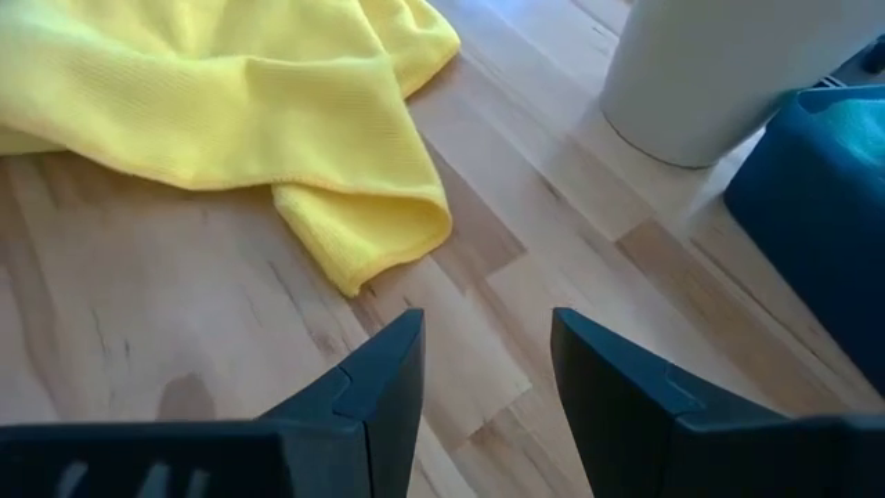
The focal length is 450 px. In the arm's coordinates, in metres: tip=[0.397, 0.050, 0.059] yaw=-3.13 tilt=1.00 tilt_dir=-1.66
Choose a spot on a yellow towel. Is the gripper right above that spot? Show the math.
Yellow towel: at (213, 94)
Going straight down, the gripper lands at: (446, 414)
Offset right in the picture: about -0.113 m
Offset up in the picture: about 0.126 m
Picture right, in the arm's axes = (cos(yaw), sin(yaw)) = (cos(-3.13), sin(-3.13)) = (-1.000, -0.012)
Picture up, in the arm's axes = (-sin(yaw), cos(yaw)) = (0.012, -1.000)
Move = offset right * picture right + offset up * picture up = -0.113 * (-1.000, -0.012) + 0.126 * (0.012, -1.000) = (0.115, -0.125) m
Target = tip + move = (0.397, 0.050) + (0.115, -0.125) = (0.512, -0.075) m
Distance to move = sqrt(0.115^2 + (-0.125)^2) = 0.170 m
Lined up (within 0.02 m)? 0.170 >= 0.02, so no
